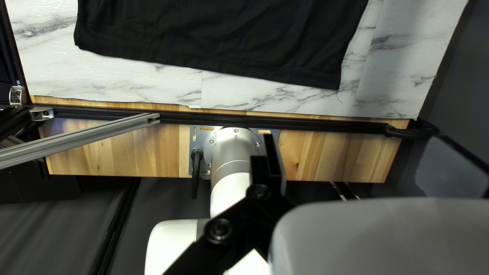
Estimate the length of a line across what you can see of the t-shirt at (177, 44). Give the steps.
True size ~ 47.2 cm
Opposite edges: (75, 44), (348, 44)
Apparent size = 348 - 75 = 273 px
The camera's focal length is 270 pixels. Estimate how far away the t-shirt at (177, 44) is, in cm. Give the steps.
Depth = focal length * true size / apparent size = 270 * 47.2 / 273 = 46.7 cm
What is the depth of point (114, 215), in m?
0.923
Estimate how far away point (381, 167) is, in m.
0.639
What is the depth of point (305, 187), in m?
0.667
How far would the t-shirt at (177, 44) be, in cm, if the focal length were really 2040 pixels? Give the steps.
Depth = focal length * true size / apparent size = 2040 * 47.2 / 273 = 352.7 cm
